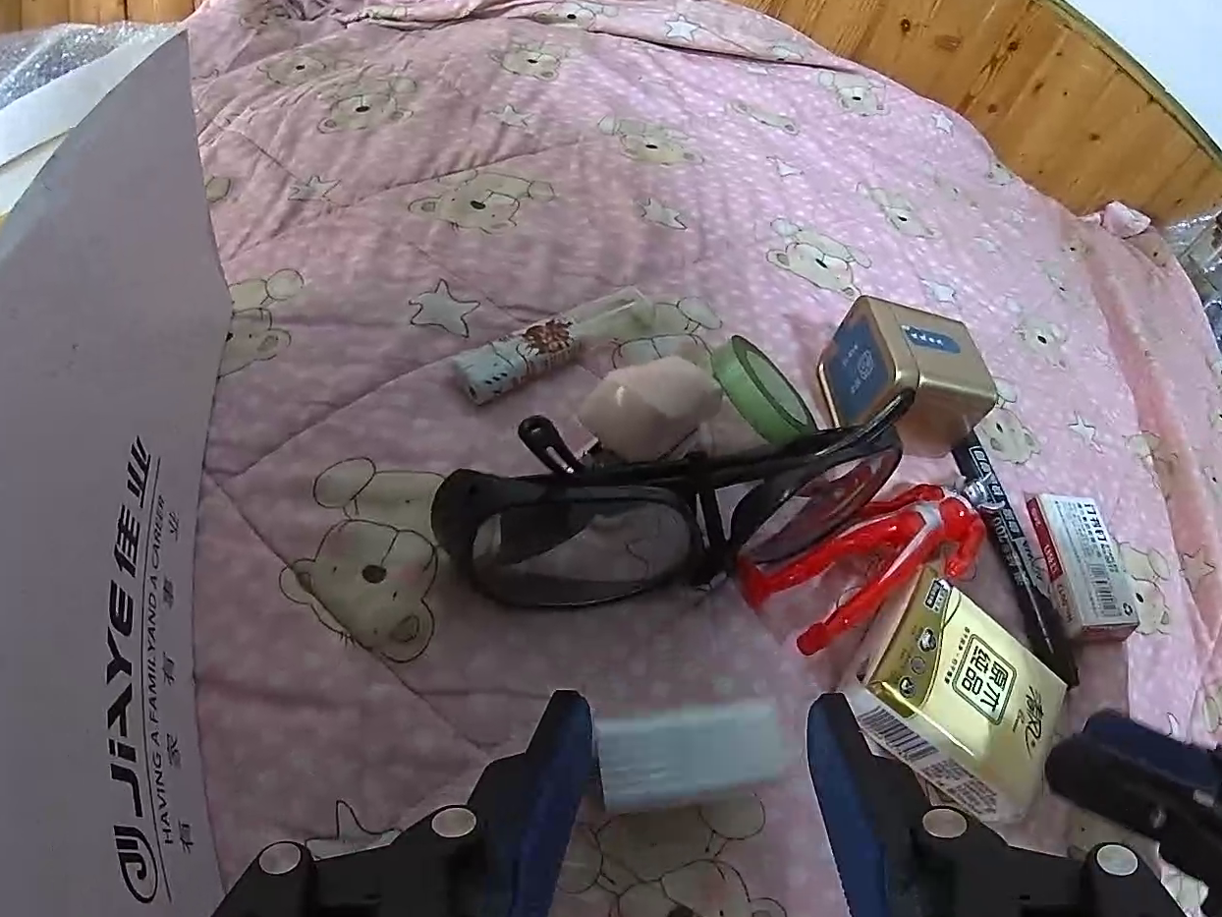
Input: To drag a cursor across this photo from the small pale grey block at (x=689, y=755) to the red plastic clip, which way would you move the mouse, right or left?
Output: Right
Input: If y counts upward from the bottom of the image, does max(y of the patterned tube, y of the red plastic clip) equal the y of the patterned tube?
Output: Yes
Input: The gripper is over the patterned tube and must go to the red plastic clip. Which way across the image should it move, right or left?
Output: Right
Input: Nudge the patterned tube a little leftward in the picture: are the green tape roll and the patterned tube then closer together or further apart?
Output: Further apart
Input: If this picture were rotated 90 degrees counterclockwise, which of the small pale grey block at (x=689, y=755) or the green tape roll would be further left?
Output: The green tape roll
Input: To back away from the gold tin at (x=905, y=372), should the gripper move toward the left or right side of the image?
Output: Left
